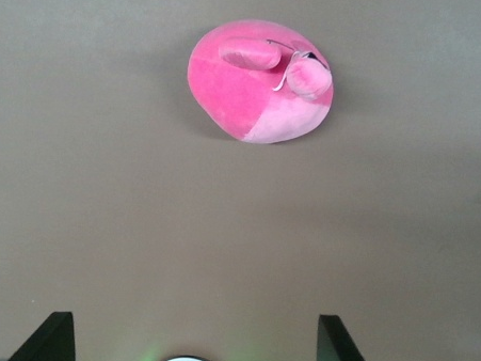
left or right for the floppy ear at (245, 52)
right
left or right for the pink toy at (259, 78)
right
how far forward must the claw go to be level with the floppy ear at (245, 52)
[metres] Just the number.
0.260
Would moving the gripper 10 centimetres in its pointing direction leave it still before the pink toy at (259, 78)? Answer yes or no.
yes
